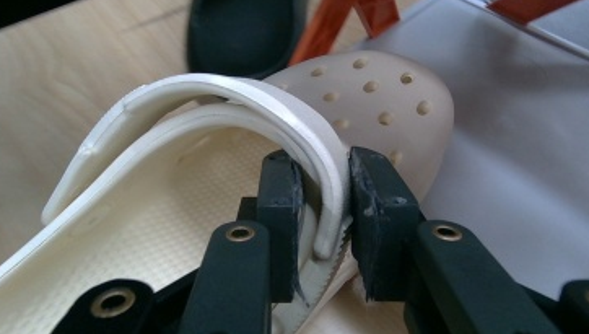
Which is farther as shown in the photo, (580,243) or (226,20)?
(226,20)

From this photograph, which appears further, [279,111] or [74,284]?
[74,284]

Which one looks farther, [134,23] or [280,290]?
[134,23]

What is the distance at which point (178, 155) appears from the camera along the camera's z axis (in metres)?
0.140

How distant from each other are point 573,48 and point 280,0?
0.809 feet

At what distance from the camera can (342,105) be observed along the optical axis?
0.169 meters

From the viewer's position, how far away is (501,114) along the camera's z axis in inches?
9.88

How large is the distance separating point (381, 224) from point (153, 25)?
310mm

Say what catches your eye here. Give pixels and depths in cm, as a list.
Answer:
- black shoe [246,13]: 28.6 cm

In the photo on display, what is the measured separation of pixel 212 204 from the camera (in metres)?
0.149

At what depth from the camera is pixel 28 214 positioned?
0.210m

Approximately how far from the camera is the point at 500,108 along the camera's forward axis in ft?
0.837

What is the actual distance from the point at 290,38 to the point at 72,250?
205 mm

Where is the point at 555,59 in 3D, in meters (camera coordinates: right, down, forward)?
(0.213, -0.088, 0.285)

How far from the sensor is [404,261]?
0.078 metres

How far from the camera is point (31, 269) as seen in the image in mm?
110

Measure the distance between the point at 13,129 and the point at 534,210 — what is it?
1.133 ft

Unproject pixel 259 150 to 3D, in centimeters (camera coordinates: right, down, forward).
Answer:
(-1.6, -0.8, 16.3)
